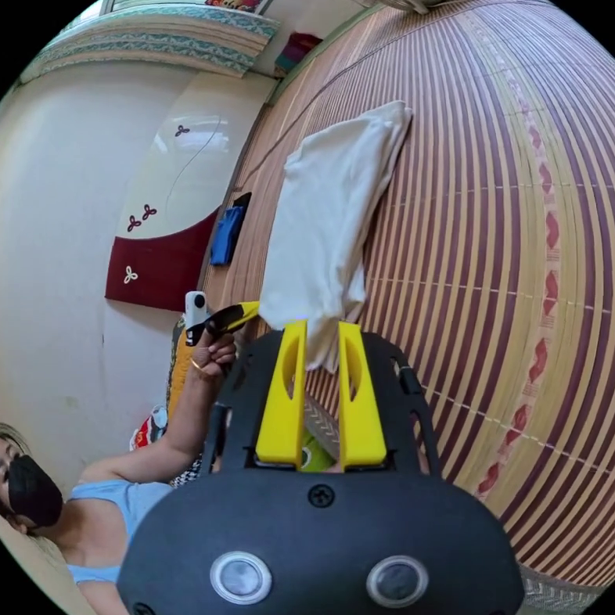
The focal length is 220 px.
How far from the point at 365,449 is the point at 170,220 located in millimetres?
1376

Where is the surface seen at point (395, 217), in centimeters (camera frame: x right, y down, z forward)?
(8.4, -8.9, 19.4)

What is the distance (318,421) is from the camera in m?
0.246

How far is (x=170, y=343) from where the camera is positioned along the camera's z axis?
118.3 cm

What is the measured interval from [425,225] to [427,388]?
0.133 metres

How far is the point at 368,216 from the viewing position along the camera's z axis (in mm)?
211

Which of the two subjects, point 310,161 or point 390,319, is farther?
point 310,161

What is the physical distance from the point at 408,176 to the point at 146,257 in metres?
1.315

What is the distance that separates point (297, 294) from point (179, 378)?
2.628 feet

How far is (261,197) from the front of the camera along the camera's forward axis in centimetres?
62.7

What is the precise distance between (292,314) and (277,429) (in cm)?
23.3

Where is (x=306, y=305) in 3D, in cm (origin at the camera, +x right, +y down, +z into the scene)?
(-0.1, -0.3, 26.3)

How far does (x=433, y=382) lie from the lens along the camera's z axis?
13.6cm

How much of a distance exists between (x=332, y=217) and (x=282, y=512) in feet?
0.842

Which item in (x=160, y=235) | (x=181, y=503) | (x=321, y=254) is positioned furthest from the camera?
(x=160, y=235)

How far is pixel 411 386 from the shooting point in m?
0.075

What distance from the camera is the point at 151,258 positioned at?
1040 millimetres

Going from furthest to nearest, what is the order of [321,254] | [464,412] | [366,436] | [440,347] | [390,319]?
[321,254]
[390,319]
[440,347]
[464,412]
[366,436]

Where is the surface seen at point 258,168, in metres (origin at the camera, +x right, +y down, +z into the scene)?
(-0.214, -0.597, 0.835)

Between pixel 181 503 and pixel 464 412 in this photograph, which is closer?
pixel 181 503

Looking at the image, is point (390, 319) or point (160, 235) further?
point (160, 235)

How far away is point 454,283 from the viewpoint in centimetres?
13.5

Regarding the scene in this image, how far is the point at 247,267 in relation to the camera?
0.583 m
